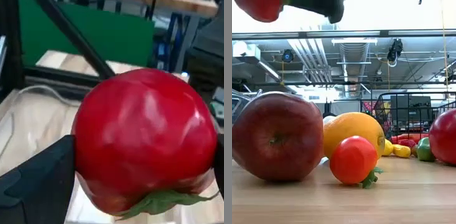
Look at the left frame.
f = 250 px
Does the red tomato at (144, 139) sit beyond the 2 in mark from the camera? Yes.
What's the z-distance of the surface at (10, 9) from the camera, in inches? The depth is 16.3 in.
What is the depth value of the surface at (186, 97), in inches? That's 3.9 in.
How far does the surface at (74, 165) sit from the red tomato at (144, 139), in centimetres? Around 2.9 cm, point to point.
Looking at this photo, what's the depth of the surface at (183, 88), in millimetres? 103 mm or so.
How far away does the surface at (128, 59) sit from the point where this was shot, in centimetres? The camera is 151.1 cm from the surface at (128, 59).
